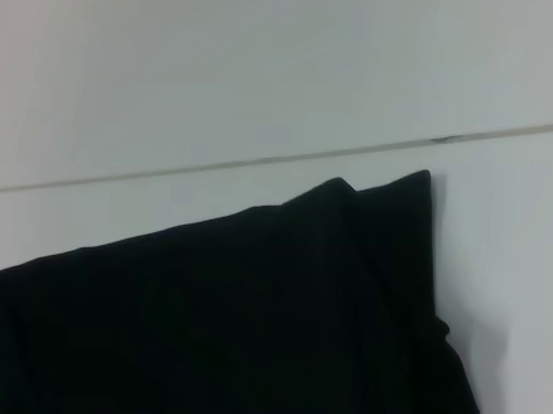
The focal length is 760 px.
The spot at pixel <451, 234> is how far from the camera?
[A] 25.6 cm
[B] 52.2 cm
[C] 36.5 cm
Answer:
C
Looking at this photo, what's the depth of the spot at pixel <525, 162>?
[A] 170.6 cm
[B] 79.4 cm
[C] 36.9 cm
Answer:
C
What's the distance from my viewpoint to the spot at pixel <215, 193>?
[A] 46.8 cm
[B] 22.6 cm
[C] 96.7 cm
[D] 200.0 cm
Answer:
A
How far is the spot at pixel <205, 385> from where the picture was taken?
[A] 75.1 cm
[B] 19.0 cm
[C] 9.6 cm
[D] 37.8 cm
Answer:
D
